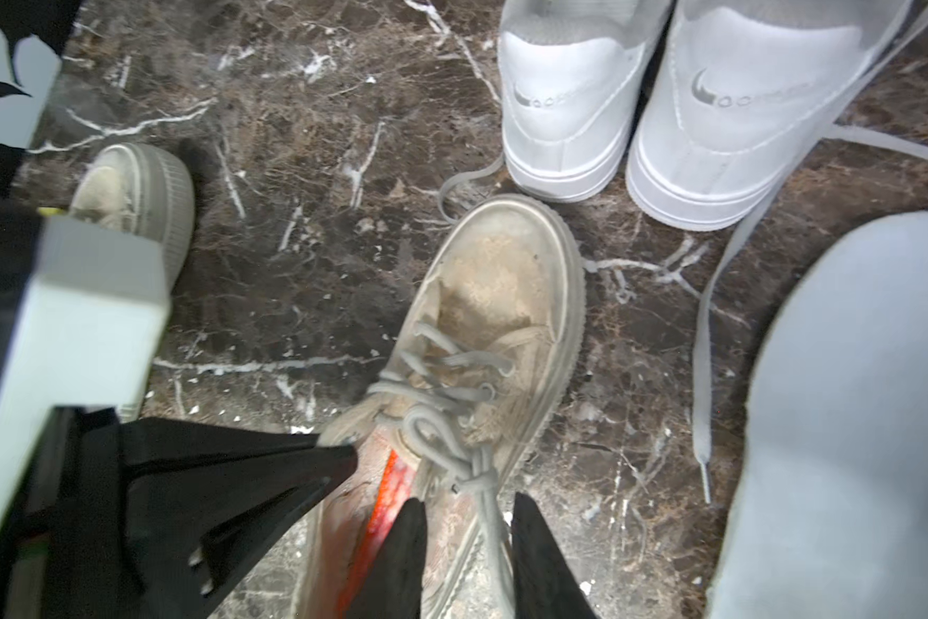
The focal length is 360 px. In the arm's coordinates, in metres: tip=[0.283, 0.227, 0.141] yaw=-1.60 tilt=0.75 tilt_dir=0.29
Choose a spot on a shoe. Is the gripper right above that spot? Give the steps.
Shoe: at (445, 424)
Where the gripper would land: (496, 481)
Gap right in the picture ~ -0.022 m
Gap up in the picture ~ 0.019 m
Picture right, in the arm's axes = (cos(yaw), sin(yaw)) = (cos(-1.60), sin(-1.60)) = (-0.029, -1.000)
Picture up, in the arm's axes = (-sin(yaw), cos(yaw)) = (1.000, -0.029)
Move = gap right * picture right + gap up * picture up = -0.022 * (-0.029, -1.000) + 0.019 * (1.000, -0.029) = (0.020, 0.021) m
Target = tip + move = (0.283, 0.227) + (0.020, 0.021) = (0.303, 0.248) m
Distance to move = sqrt(0.020**2 + 0.021**2) = 0.029 m
Lined up (within 0.02 m)? 0.029 >= 0.02, so no
